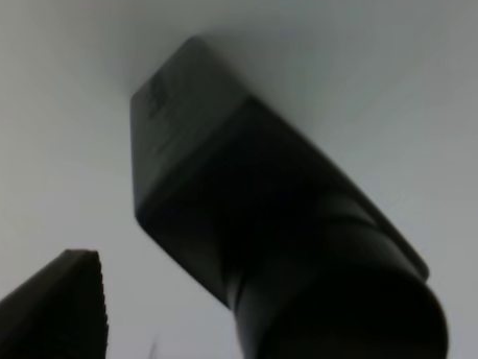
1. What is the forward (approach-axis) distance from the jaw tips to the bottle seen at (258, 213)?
0.006m
